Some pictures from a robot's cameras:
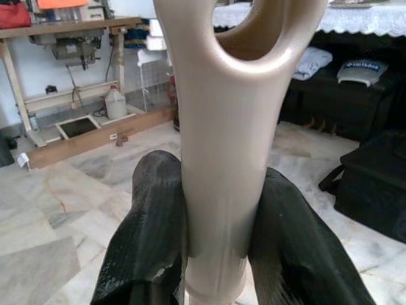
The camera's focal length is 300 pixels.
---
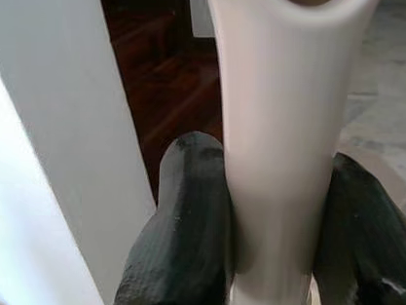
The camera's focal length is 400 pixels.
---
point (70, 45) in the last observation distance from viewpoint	43.1 centimeters
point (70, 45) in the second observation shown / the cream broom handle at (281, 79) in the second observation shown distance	41.6 centimeters
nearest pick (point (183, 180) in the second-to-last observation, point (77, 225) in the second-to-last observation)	Point (183, 180) in the second-to-last observation
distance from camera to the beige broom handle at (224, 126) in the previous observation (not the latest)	6.2 centimeters
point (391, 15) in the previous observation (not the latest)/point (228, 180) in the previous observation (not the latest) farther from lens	Point (391, 15) in the previous observation (not the latest)
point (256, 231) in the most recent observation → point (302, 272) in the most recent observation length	2.0 centimeters
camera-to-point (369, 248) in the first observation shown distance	105.6 centimeters
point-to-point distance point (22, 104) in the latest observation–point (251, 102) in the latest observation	38.3 centimeters
